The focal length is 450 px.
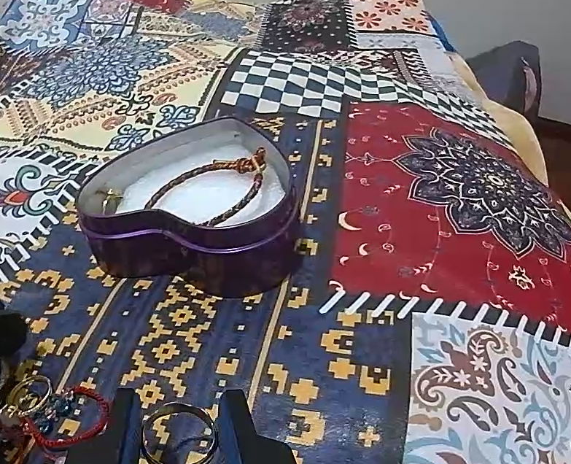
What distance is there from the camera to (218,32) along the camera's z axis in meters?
0.653

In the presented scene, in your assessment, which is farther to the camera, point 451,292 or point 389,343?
point 451,292

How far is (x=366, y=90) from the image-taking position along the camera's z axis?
36.3 cm

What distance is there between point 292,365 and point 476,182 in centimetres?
15.7

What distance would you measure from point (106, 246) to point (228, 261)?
58 millimetres

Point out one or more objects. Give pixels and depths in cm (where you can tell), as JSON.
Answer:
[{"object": "metal bangle", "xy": [179, 438]}, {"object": "purple heart-shaped tin", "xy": [187, 248], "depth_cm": 17.2}, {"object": "bedspread", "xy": [478, 219], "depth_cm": 21.5}, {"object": "red cord bracelet", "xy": [70, 420]}, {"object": "braided cord bracelet", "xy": [212, 197]}]

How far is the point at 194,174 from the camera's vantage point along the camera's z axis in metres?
0.220

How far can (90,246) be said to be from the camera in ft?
0.638

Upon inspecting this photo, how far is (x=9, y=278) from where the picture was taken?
0.188m

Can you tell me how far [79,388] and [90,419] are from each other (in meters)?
0.015

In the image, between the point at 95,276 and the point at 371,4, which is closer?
the point at 95,276

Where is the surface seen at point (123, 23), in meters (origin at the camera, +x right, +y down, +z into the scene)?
(-0.207, -0.300, 0.557)

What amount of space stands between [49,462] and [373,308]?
13.1 cm

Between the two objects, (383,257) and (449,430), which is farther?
(383,257)

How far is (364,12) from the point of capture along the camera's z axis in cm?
64.8

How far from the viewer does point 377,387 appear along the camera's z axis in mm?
143

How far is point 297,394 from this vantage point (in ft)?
0.467

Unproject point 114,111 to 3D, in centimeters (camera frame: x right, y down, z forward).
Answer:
(-11.8, -8.9, 30.1)
